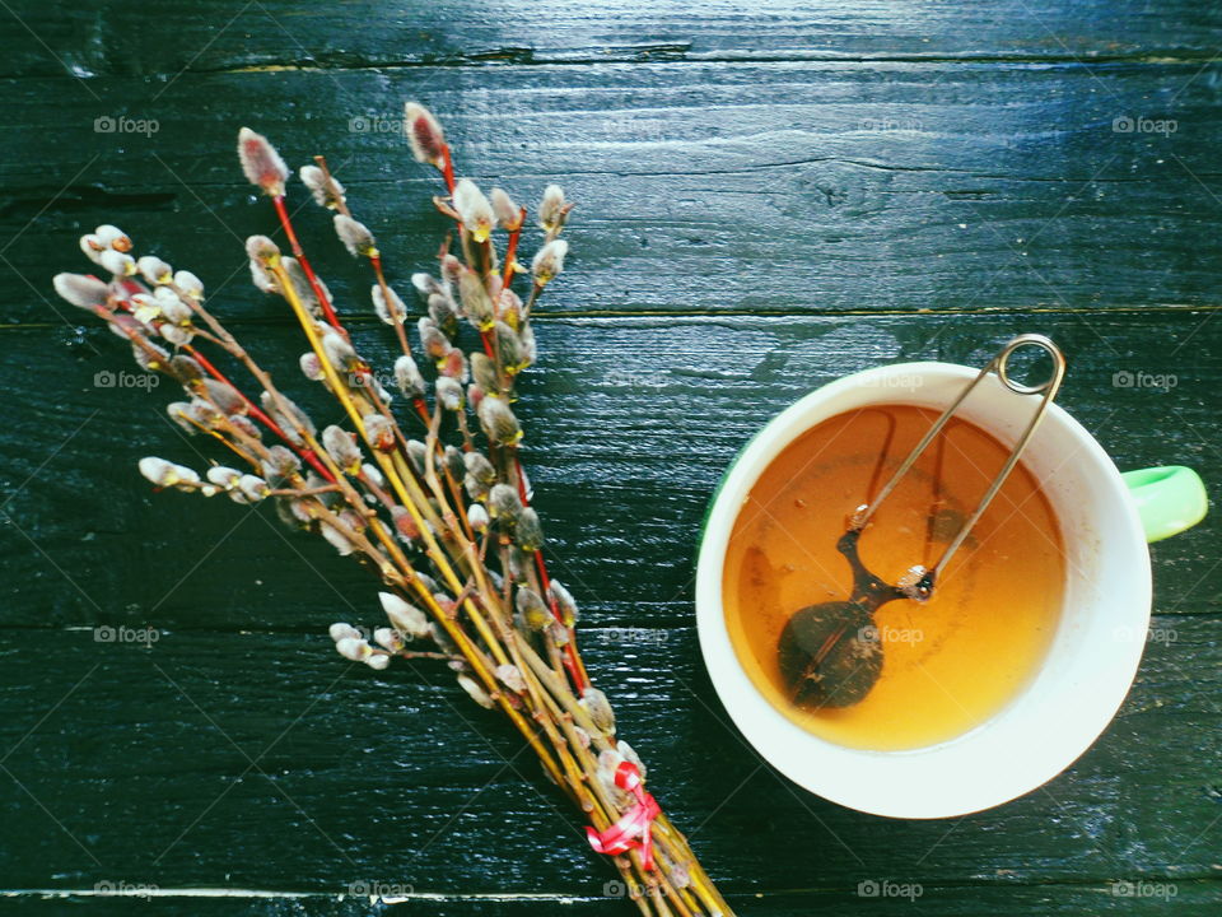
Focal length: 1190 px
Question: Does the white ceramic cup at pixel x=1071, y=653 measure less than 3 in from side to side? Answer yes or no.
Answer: no

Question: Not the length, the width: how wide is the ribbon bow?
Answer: 0.9 in

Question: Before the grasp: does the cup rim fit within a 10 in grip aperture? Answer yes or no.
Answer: yes

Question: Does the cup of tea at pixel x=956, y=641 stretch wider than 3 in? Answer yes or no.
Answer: yes

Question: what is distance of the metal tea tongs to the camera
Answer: 13.0 in

